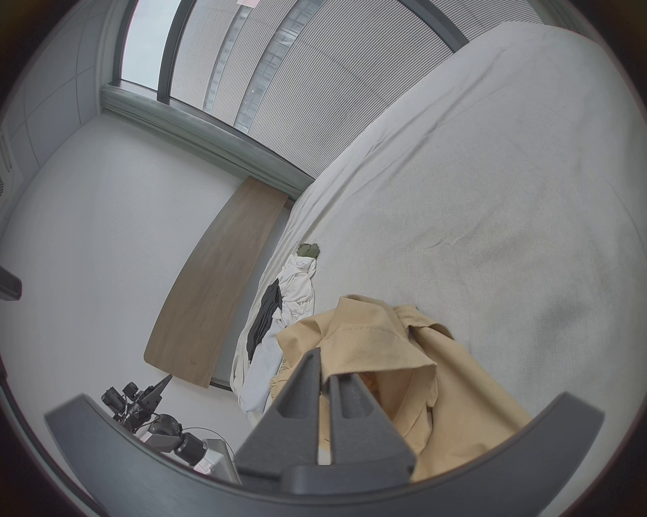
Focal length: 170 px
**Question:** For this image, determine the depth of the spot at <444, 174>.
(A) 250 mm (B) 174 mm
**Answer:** (A)

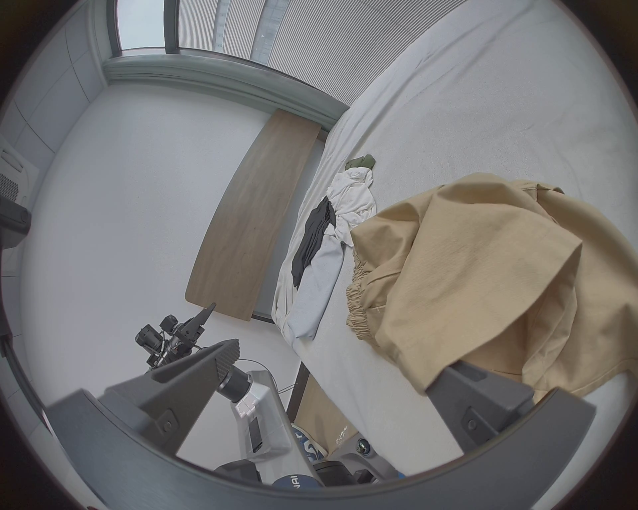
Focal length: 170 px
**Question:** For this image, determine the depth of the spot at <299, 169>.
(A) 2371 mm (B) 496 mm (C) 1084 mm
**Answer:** (C)

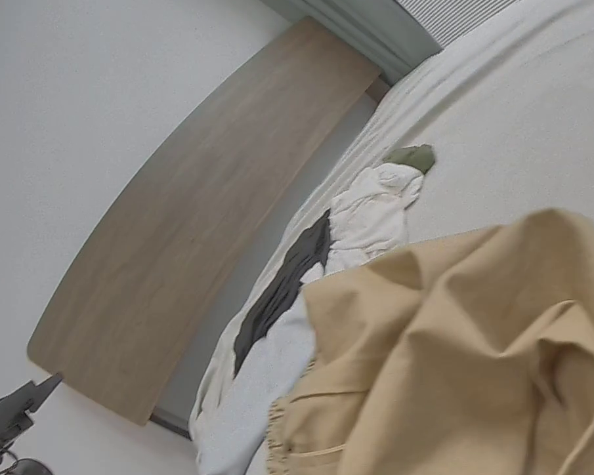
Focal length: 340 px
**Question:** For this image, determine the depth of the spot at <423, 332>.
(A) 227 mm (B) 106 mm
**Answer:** (B)

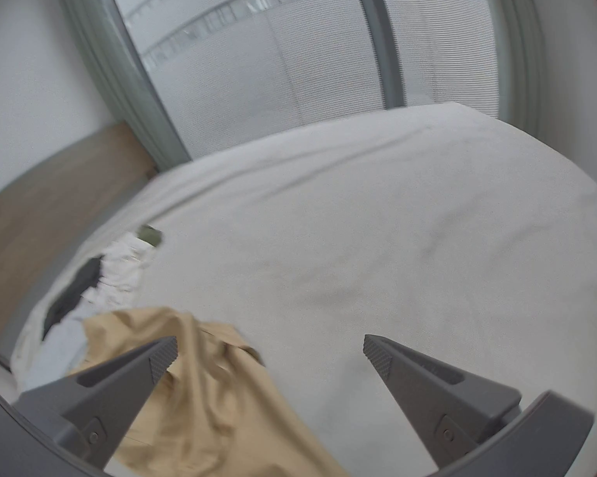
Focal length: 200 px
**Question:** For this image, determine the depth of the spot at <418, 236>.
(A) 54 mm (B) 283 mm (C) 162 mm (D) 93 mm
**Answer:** (B)

